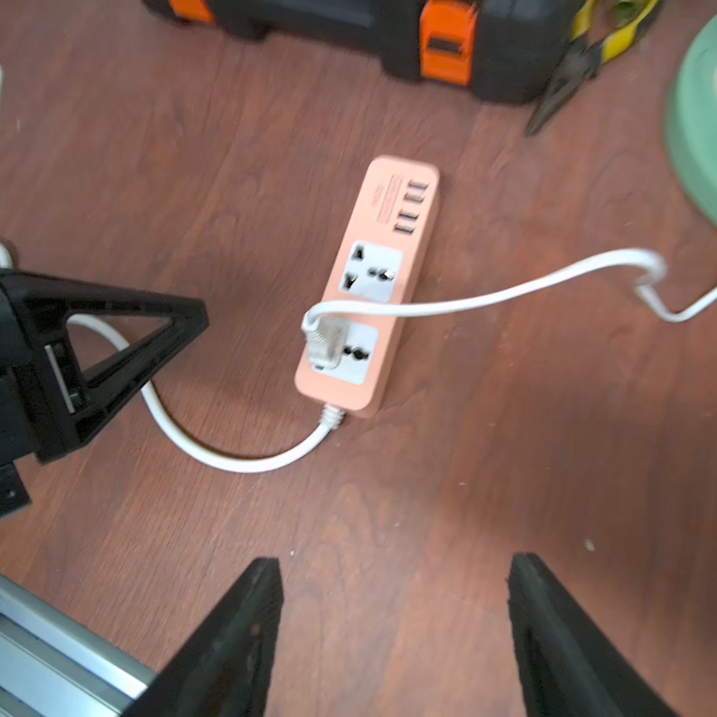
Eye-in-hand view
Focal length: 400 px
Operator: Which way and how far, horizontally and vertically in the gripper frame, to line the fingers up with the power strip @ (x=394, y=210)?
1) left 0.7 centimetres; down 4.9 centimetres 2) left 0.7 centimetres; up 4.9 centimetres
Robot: 2
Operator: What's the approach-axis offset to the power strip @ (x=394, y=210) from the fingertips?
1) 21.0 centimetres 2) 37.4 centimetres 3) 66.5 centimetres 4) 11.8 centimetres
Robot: 1
